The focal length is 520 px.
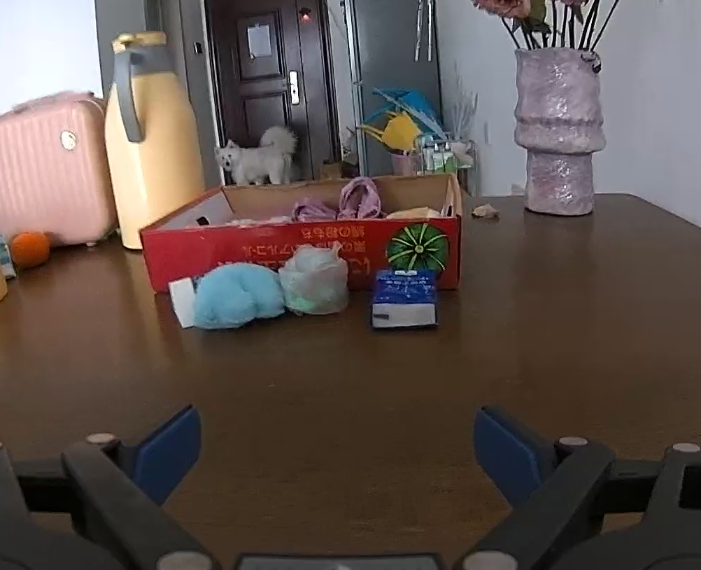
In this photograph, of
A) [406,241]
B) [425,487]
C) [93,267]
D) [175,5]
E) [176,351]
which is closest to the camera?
[425,487]

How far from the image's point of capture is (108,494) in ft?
0.235

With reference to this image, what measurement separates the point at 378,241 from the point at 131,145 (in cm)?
39.7

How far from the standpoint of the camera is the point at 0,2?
2350 mm

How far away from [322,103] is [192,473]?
15.724 feet

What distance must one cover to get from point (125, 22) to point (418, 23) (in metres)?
1.877

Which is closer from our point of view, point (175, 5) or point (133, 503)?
point (133, 503)

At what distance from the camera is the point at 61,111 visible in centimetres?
67.0

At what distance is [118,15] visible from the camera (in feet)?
9.014

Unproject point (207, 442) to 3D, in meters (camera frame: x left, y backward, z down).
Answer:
(0.085, -0.293, 0.094)

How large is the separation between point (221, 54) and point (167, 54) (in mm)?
4426

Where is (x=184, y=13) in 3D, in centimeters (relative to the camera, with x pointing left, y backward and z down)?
(143.8, -394.1, -237.1)

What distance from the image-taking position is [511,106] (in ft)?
5.282

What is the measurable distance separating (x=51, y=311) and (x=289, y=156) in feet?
13.966

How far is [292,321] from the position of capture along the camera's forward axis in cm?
44.2

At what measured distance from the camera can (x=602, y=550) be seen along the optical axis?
0.183 ft

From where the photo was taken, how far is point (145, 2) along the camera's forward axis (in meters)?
3.222

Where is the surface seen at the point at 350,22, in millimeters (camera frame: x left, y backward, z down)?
(-3, -2935, -1625)

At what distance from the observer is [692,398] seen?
0.280 m

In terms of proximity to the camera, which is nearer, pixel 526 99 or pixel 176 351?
pixel 176 351

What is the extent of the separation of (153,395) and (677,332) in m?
0.406

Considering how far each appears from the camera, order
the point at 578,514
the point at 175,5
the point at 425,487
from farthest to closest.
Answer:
the point at 175,5 > the point at 425,487 > the point at 578,514

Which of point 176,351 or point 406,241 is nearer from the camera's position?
point 176,351
